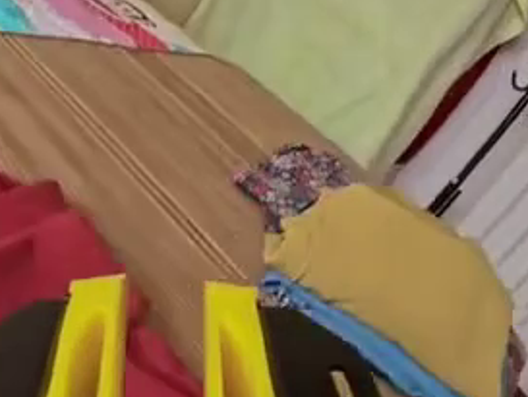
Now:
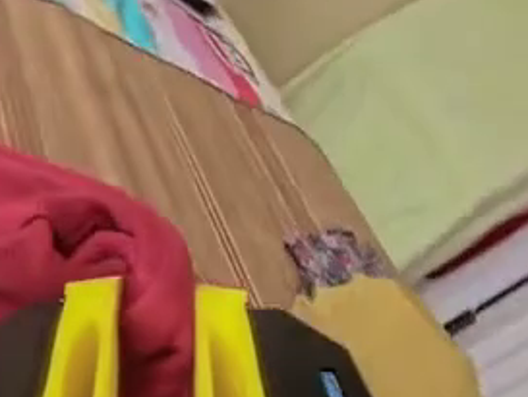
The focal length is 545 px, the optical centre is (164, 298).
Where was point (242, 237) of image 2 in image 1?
[182, 190]
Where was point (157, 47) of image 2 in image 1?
[31, 25]
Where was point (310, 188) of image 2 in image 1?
[243, 114]
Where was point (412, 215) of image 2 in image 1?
[362, 106]
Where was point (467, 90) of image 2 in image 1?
out of view
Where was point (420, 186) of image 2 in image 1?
[359, 74]
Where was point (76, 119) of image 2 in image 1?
out of view
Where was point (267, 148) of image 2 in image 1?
[184, 88]
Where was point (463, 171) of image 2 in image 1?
[396, 45]
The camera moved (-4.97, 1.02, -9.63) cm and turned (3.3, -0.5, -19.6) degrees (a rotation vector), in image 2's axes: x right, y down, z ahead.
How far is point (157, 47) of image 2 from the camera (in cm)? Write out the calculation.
Match in image 1: (31, 25)
Lens distortion: too large to triangulate
Depth ≈ 99.1 cm
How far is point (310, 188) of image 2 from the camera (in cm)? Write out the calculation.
Match in image 1: (243, 114)
Lens distortion: too large to triangulate
Depth ≈ 110.8 cm
